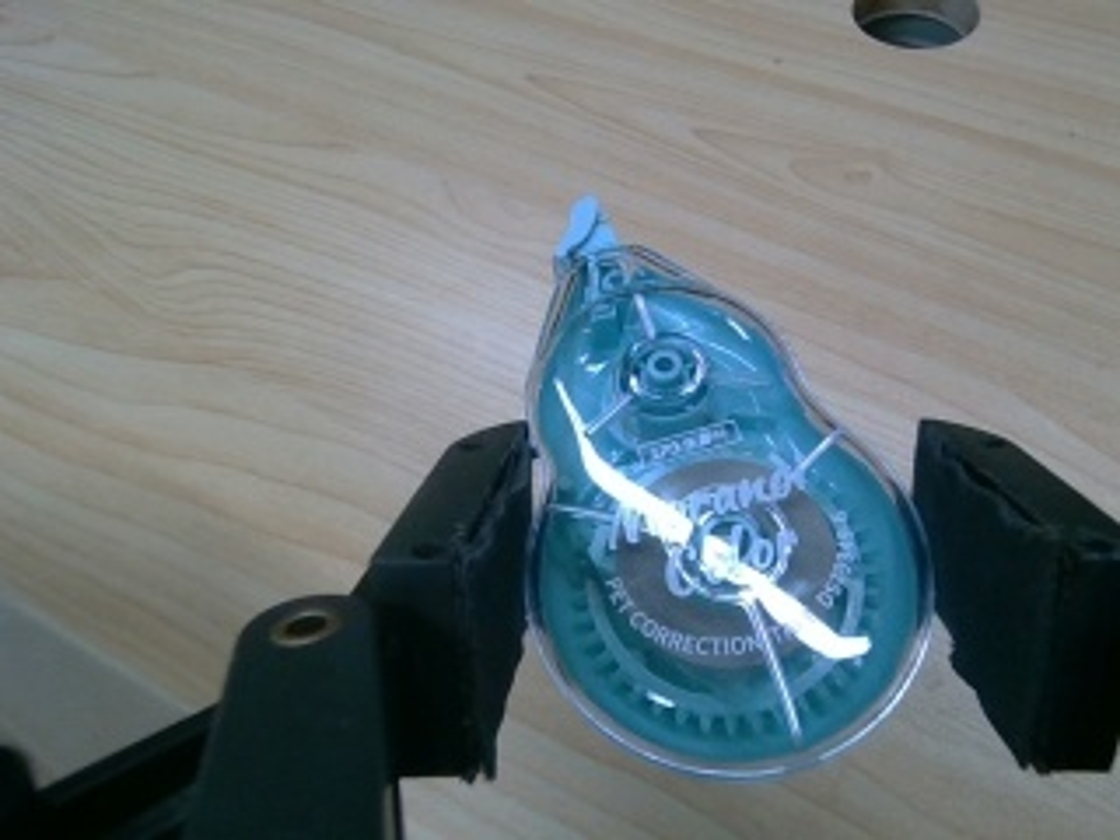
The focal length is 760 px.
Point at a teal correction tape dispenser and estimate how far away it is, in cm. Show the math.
Pixel: (733, 568)
Edge pixels: (535, 621), (809, 398)
Size in pixels = sqrt((809 - 535)^2 + (621 - 398)^2) = 353 px
Physical size ≈ 4.0 cm
Depth = focal length * physical size / size in pixels = 760 * 4.0 / 353 = 8.6 cm
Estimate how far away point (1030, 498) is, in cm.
7.5
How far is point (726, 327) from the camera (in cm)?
9.3
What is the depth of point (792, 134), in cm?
27.3
